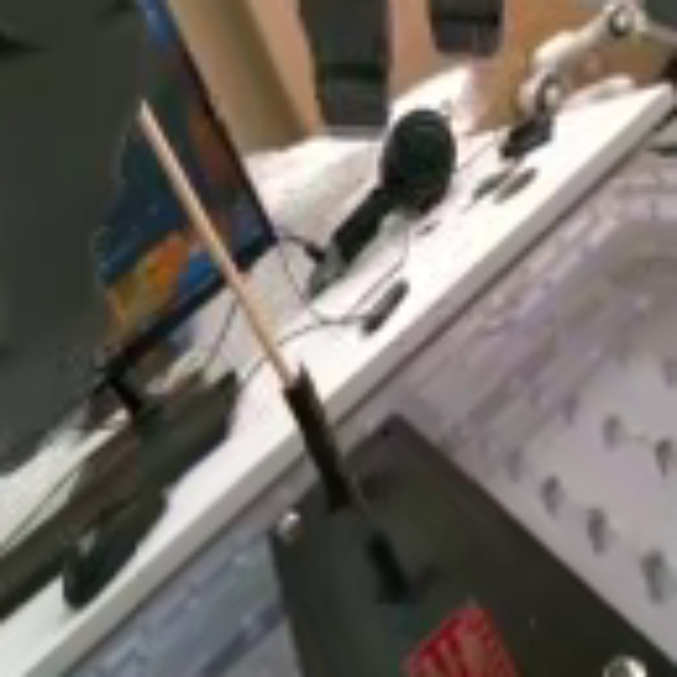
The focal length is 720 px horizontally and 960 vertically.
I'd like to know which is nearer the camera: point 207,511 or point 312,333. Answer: Point 207,511.
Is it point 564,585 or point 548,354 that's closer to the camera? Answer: Point 564,585.
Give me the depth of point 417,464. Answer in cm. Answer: 27.1 cm.
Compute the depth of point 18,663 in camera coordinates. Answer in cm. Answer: 64.3 cm.
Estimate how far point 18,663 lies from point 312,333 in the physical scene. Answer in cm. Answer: 39.3 cm.
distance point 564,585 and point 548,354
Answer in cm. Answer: 12.5 cm.
